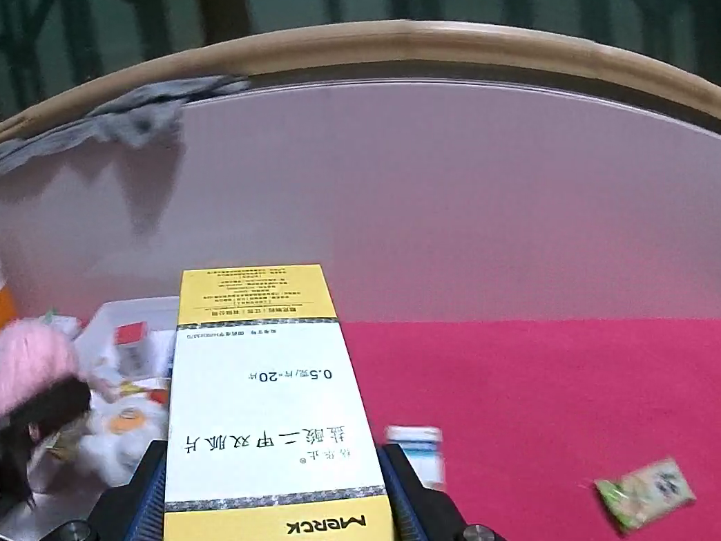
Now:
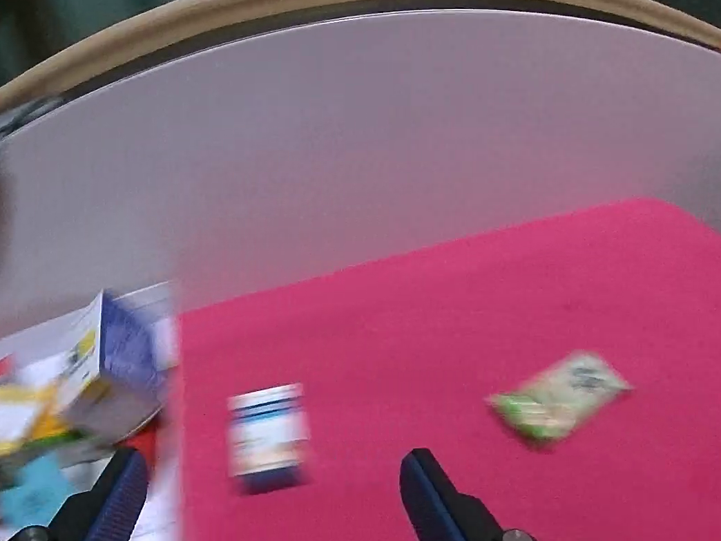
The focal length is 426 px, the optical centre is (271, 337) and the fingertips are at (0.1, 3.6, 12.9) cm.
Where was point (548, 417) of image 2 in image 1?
[636, 510]
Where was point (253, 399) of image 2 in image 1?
[401, 433]
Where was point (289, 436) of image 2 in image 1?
[429, 476]
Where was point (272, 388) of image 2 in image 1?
[420, 427]
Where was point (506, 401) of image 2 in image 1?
[607, 488]
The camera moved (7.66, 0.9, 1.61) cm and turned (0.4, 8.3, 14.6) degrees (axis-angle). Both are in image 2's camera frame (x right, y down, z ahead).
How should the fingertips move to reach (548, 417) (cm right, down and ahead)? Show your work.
Same point in image 1: (636, 510)
Lens distortion: too large to triangulate
Depth by eye ≈ 21.9 cm
Right of the camera ≈ 17.1 cm
Down from the camera ≈ 4.9 cm
From the fingertips = (right, down, depth) - fingertips = (17.1, 4.9, 21.9) - (0.1, 3.6, 12.9) = (17.0, 1.3, 9.0) cm
Between the fingers? no
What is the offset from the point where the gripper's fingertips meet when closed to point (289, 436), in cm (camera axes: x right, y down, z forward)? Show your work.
Same point in image 1: (429, 476)
Lens distortion: too large to triangulate
Depth by eye ≈ 25.2 cm
Right of the camera = (x - centre x) · depth / focal length = (289 - 271) · 25.2 / 426 = 1.1 cm
Down from the camera = (y - centre y) · depth / focal length = (436 - 337) · 25.2 / 426 = 5.9 cm
From the fingertips = (right, down, depth) - fingertips = (1.1, 5.9, 25.2) - (0.1, 3.6, 12.9) = (1.0, 2.3, 12.3) cm
Between the fingers? no
